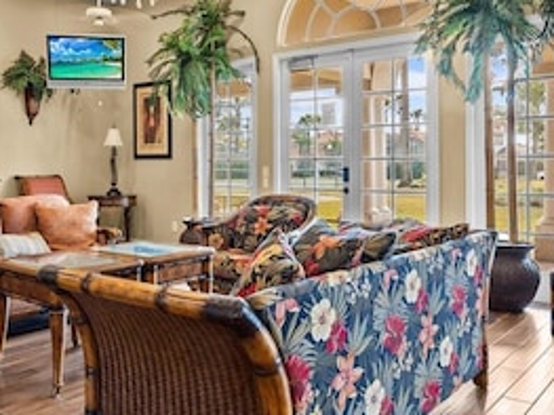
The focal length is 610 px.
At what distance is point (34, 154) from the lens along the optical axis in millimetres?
7457

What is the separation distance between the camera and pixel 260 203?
5.19 meters

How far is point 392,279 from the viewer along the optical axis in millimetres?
2271

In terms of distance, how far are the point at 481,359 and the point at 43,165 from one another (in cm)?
605

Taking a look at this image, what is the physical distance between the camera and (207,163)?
7430 mm

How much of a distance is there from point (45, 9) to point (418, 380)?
6844mm

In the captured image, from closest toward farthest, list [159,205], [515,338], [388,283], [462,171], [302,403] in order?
[302,403], [388,283], [515,338], [462,171], [159,205]

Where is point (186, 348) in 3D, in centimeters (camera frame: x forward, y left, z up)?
(193, 29, -45)

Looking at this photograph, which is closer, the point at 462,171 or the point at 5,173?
the point at 462,171

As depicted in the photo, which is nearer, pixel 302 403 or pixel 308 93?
pixel 302 403

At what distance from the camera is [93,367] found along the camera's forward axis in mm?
2287

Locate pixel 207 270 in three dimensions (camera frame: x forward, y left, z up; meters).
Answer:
(3.93, 0.46, -0.41)

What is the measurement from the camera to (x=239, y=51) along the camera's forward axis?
6916 millimetres

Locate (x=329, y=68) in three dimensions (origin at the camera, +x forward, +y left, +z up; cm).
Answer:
(640, -51, 144)

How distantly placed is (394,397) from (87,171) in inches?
259

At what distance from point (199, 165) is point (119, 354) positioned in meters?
5.37

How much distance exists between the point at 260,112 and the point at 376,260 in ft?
15.6

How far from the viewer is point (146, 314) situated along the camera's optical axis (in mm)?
1933

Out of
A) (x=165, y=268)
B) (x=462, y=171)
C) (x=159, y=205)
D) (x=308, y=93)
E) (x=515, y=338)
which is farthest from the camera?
(x=159, y=205)

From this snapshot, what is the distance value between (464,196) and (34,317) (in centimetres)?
372

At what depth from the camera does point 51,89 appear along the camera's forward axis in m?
7.49

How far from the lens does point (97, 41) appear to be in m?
7.10

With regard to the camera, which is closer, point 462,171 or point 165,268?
point 165,268
